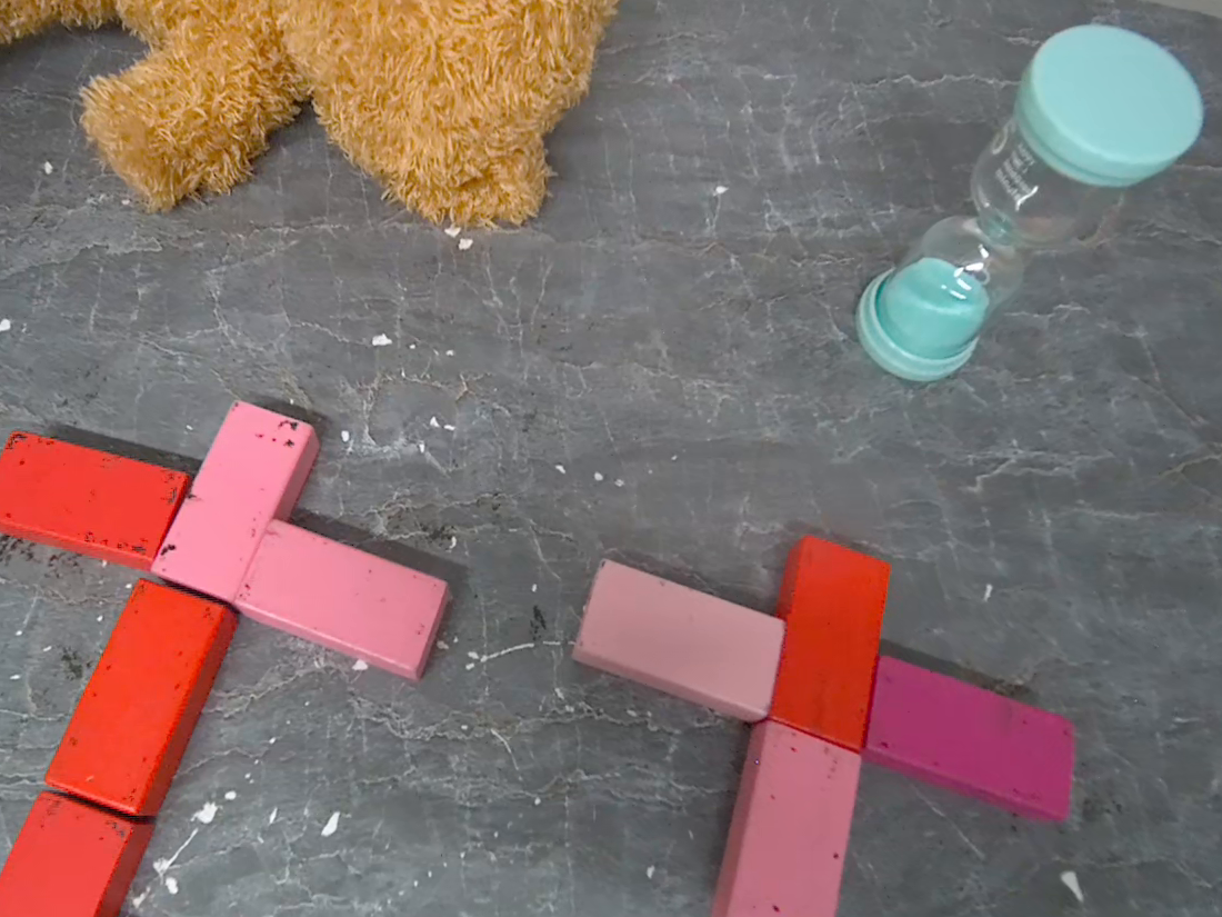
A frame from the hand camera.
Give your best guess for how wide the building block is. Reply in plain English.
For the building block, the width is 3.3 cm.
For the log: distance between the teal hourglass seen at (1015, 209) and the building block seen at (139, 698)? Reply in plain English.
The real-world distance between the teal hourglass and the building block is approximately 28.8 cm.
